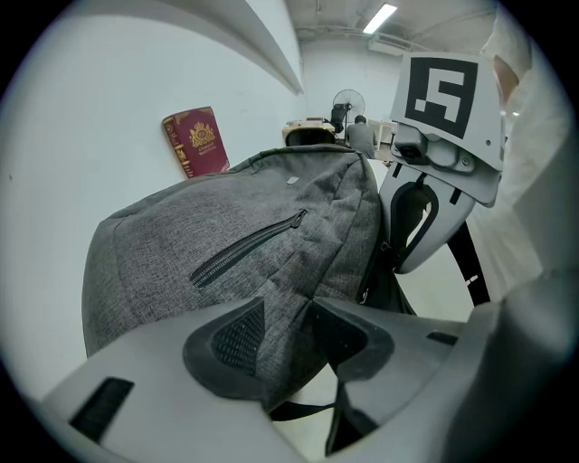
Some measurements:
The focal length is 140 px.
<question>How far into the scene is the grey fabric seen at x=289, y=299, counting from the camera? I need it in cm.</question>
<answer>About 10.9 centimetres.</answer>
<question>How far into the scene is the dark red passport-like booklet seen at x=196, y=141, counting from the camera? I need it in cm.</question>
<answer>About 31.0 centimetres.</answer>
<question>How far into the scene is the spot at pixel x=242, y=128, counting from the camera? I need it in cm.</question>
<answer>About 62.9 centimetres.</answer>
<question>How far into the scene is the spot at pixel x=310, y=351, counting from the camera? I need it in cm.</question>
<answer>About 9.3 centimetres.</answer>
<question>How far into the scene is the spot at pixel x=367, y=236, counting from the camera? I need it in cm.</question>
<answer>About 12.3 centimetres.</answer>
